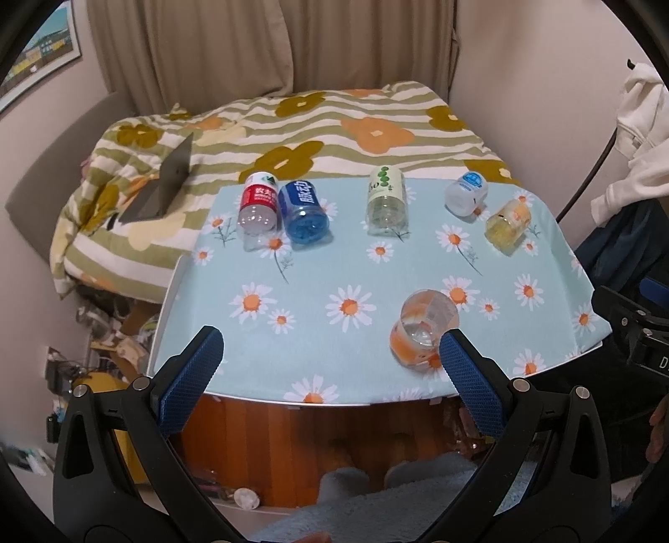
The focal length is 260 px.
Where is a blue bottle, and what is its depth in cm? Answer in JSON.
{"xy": [305, 219], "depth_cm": 35.5}
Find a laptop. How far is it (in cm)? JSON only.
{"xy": [151, 202], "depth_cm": 76.6}
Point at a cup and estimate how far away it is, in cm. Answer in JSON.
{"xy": [428, 313], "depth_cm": 27.7}
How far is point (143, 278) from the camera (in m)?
0.690
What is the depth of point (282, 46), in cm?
99.3
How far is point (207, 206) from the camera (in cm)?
73.5
